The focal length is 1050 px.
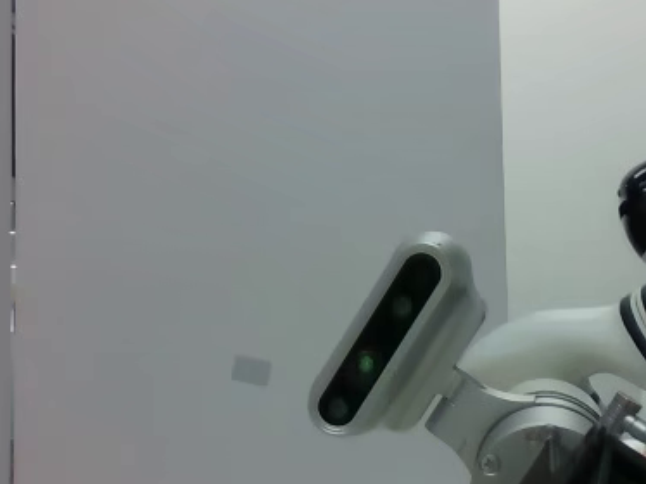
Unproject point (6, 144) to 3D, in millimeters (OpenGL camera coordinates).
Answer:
(-258, 79, -870)

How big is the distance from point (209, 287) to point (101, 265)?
93 millimetres

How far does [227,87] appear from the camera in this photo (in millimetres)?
865

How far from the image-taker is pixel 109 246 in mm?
863

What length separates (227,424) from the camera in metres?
0.832

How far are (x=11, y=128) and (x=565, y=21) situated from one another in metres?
1.846

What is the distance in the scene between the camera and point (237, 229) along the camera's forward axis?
0.851 m

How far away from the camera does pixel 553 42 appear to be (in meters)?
2.480

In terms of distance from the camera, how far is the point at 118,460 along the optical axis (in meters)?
0.839

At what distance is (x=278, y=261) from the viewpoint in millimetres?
843

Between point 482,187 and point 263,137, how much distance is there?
18.1cm

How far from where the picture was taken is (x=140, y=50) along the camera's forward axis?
0.878 meters

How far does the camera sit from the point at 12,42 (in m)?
0.887

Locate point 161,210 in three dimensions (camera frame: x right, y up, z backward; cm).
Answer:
(-13.1, 2.6, -86.1)

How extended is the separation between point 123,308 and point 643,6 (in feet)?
6.338

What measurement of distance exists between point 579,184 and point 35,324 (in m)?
1.795

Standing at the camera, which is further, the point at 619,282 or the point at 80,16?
the point at 619,282

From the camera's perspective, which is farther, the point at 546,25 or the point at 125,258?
the point at 546,25

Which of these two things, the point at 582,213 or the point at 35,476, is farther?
the point at 582,213

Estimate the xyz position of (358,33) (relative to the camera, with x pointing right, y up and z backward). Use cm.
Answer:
(2.8, 16.6, -85.5)

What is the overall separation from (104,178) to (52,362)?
155 mm
